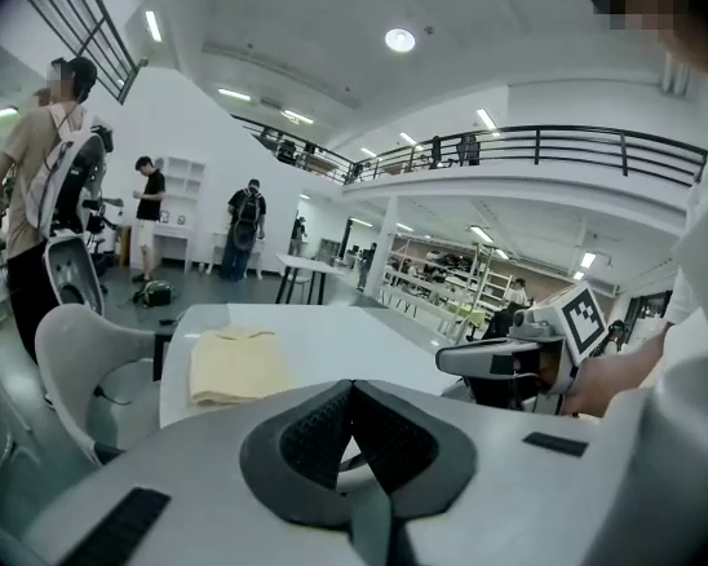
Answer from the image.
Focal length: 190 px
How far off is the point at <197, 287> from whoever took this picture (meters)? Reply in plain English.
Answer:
The point at <197, 287> appears at a camera distance of 2.36 meters.
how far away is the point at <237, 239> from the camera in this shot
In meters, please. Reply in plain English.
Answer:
The camera is separated from the point at <237, 239> by 2.76 meters.
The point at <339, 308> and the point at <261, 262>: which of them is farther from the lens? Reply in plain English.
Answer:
In this photo, of the point at <339, 308> and the point at <261, 262>, the more distant one is the point at <261, 262>.
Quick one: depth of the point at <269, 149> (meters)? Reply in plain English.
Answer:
The point at <269, 149> is at a depth of 4.72 meters.
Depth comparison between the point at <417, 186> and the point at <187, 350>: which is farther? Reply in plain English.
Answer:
Checking the point at <417, 186> against the point at <187, 350>, the farther from the camera turns out to be the point at <417, 186>.
